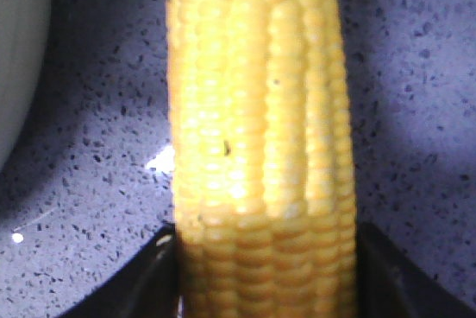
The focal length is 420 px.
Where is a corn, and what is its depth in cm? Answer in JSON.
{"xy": [261, 114], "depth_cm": 8.8}
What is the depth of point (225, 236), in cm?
9.1
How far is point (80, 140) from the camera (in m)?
0.142
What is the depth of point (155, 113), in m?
0.137
